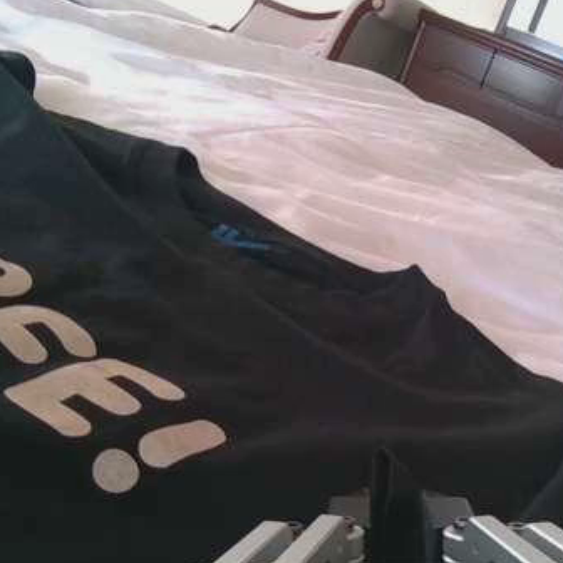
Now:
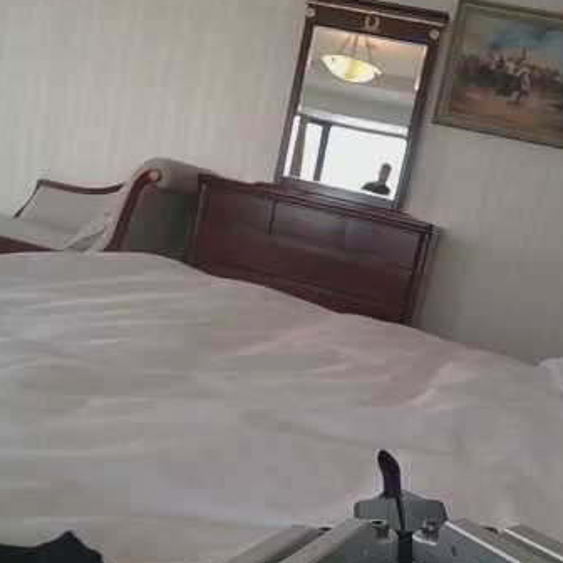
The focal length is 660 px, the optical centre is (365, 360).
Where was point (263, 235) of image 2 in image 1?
[474, 87]
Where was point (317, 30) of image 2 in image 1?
out of view
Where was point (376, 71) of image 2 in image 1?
out of view
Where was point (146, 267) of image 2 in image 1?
[381, 86]
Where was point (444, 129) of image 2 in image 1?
out of view
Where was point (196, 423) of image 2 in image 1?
[480, 220]
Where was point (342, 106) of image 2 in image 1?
out of view
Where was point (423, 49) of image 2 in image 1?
out of view
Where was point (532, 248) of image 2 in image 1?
out of view
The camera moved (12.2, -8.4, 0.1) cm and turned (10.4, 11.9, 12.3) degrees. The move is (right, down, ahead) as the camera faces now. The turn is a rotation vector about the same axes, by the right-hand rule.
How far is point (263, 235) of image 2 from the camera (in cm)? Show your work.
Same point in image 1: (474, 87)
Lens distortion: small
With the camera's turn undone = (474, 87) rotated by (-10.4, -11.9, -12.3) degrees = (290, 218)
Disparity in x = 290 − 263 = 27 px
Pixels from centre = 290 − 365 = -75 px
Depth = (focal length × move right − pixels from centre × move ahead) ÷ disparity = (660 × 12.2 − (-75) × 0.1) ÷ 27 = (8052 − (-7.5)) ÷ 27 = 8059.5 ÷ 27 = 298.5 cm
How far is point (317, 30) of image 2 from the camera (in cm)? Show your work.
Same point in image 1: out of view, so can't triangulate
Estimated depth ≈ 320.4 cm
